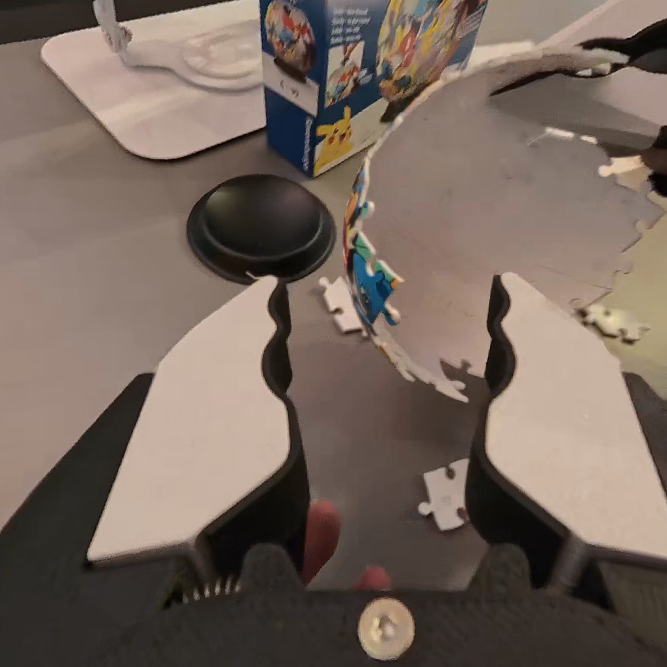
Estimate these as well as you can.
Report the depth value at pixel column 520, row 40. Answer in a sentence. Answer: The camera is separated from pixel column 520, row 40 by 47.4 cm.
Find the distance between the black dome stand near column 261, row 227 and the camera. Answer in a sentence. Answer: From the lens, the black dome stand near column 261, row 227 is about 28.1 cm away.
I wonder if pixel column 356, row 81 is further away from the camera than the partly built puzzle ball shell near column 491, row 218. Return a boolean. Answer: true
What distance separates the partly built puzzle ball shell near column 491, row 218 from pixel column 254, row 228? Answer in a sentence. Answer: The distance separating the partly built puzzle ball shell near column 491, row 218 and pixel column 254, row 228 is roughly 14.7 cm.
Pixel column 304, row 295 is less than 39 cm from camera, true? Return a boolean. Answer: true
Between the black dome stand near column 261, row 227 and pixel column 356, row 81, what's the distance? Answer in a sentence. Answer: In the real scene, the black dome stand near column 261, row 227 and pixel column 356, row 81 are separated by 11.4 cm, point to point.
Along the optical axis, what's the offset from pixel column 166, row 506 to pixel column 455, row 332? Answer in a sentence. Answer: The offset in depth of pixel column 455, row 332 relative to pixel column 166, row 506 is 11.5 cm.
